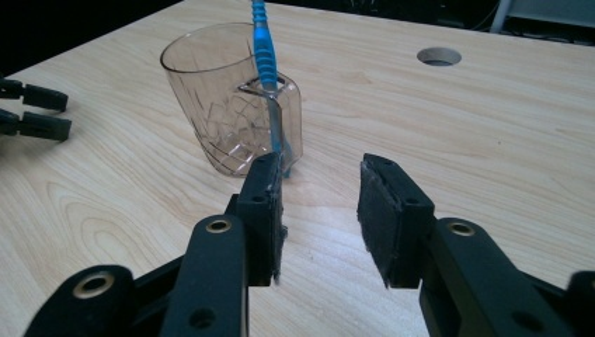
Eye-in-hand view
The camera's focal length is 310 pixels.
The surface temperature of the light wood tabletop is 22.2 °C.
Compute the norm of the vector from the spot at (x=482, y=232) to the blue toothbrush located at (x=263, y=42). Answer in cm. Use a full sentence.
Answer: The direct distance between the spot at (x=482, y=232) and the blue toothbrush located at (x=263, y=42) works out to 15.5 cm.
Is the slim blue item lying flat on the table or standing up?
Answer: It is standing nearly upright.
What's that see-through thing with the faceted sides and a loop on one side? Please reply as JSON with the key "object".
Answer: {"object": "clear cup with a handle"}
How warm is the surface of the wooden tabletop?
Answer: 22.2 °C
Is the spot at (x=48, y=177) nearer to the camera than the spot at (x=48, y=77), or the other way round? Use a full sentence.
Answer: Comparing the spot at (x=48, y=77) and the spot at (x=48, y=177), the smaller distance from the camera belongs to the spot at (x=48, y=177).
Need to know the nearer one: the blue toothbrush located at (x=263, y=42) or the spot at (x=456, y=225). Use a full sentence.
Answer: Between the blue toothbrush located at (x=263, y=42) and the spot at (x=456, y=225), the lens is nearest to the spot at (x=456, y=225).
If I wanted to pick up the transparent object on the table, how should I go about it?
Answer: Grip gently, without squeezing hard
